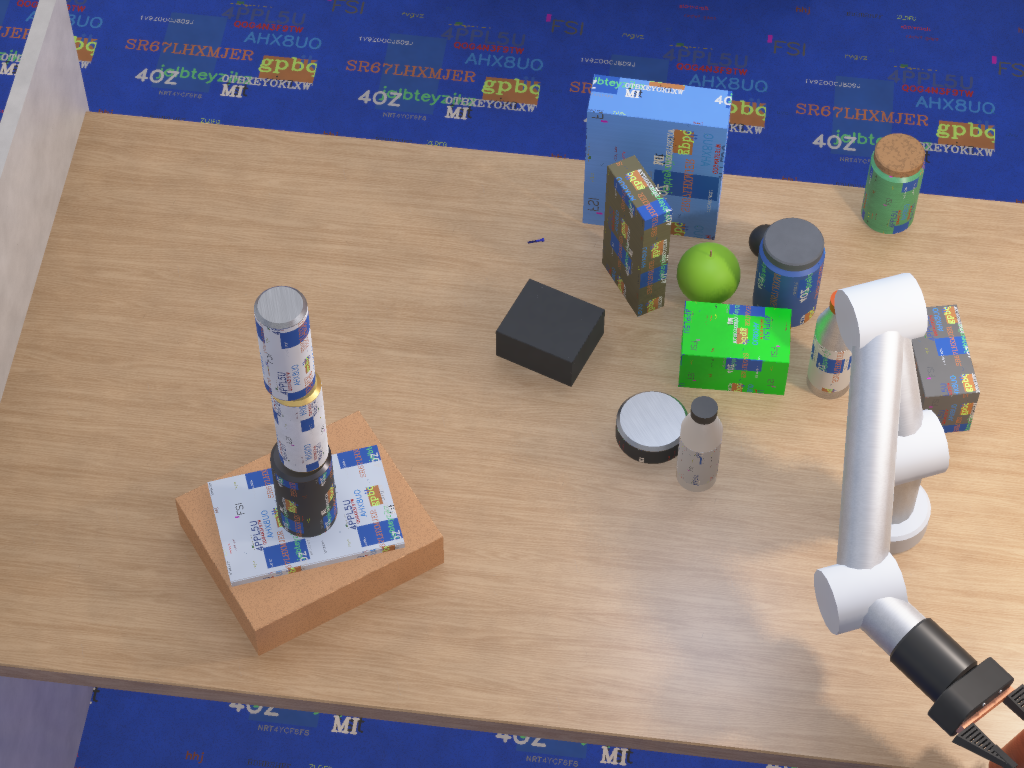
Depth to the can located at (285, 342), please.
2.44 meters
Is the bottle located at (699, 446) less than 1 meter away from where the picture was taken? True or false?
false
In this picture, how far from the camera is the box located at (946, 370)?
2.85 meters
